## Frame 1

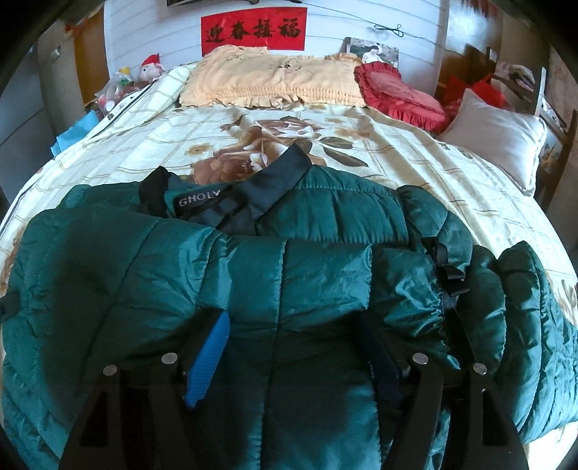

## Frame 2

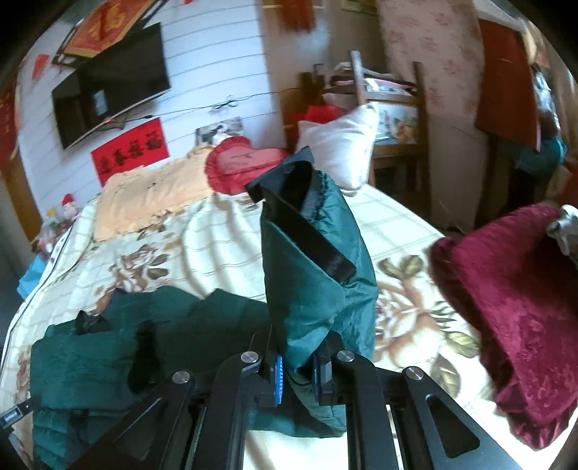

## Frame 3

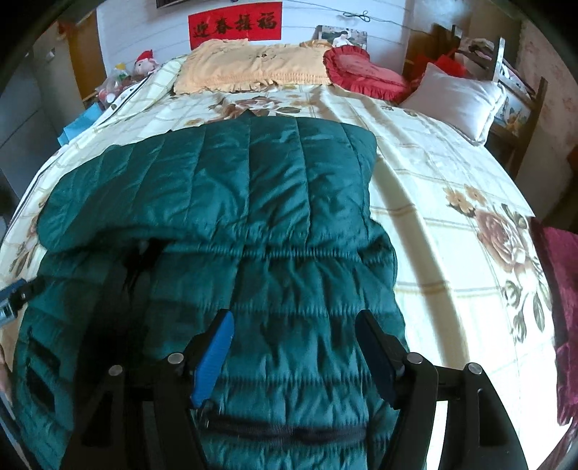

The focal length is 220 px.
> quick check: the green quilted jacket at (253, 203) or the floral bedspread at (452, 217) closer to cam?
The green quilted jacket is closer to the camera.
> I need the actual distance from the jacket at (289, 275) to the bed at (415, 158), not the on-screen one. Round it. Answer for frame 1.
roughly 31cm
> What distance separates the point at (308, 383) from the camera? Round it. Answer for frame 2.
The point at (308, 383) sits about 9cm away.
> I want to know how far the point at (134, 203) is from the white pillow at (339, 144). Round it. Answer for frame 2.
Straight line: 88cm.
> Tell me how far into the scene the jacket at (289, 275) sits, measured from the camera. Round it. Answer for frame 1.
Looks like 11cm.
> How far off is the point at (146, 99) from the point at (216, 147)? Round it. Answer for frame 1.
It's about 67cm.
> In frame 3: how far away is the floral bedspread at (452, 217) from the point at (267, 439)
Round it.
My estimate is 32cm.
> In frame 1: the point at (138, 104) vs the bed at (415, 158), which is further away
The more distant is the point at (138, 104).
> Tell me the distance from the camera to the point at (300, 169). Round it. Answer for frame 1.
It's roughly 18cm from the lens.
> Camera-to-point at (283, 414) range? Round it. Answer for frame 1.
Approximately 7cm.
